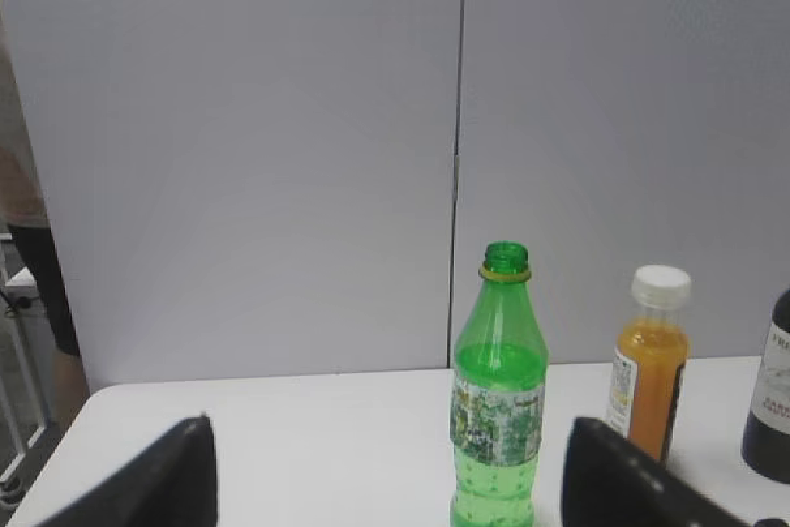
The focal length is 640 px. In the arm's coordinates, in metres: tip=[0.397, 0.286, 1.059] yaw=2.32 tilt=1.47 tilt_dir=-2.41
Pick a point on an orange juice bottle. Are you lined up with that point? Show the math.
Orange juice bottle: at (652, 346)
Going straight down, the gripper lands: below the picture
Error right in the picture ≈ 0.217 m
Error up in the picture ≈ 0.311 m
Picture right, in the arm's axes = (cos(yaw), sin(yaw)) = (cos(2.32), sin(2.32)) = (-0.681, 0.732)
Picture up, in the arm's axes = (-sin(yaw), cos(yaw)) = (-0.732, -0.681)
Move = error right × picture right + error up × picture up = 0.217 × (-0.681, 0.732) + 0.311 × (-0.732, -0.681) = (-0.375, -0.053) m
Goal = tip + move = (0.397, 0.286) + (-0.375, -0.053) = (0.022, 0.233) m
Length of the move = √((-0.375)² + (-0.053)²) = 0.379 m
Lined up (within 0.02 m)? 0.379 ≥ 0.02, so no
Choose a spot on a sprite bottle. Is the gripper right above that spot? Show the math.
Sprite bottle: at (501, 358)
Going straight down, the gripper lands: below the picture
Error right in the picture ≈ 0.088 m
Error up in the picture ≈ 0.239 m
Picture right, in the arm's axes = (cos(yaw), sin(yaw)) = (cos(2.32), sin(2.32)) = (-0.681, 0.732)
Picture up, in the arm's axes = (-sin(yaw), cos(yaw)) = (-0.732, -0.681)
Move = error right × picture right + error up × picture up = 0.088 × (-0.681, 0.732) + 0.239 × (-0.732, -0.681) = (-0.235, -0.098) m
Goal = tip + move = (0.397, 0.286) + (-0.235, -0.098) = (0.162, 0.188) m
Length of the move = √((-0.235)² + (-0.098)²) = 0.255 m
Lined up (within 0.02 m)? 0.255 ≥ 0.02, so no
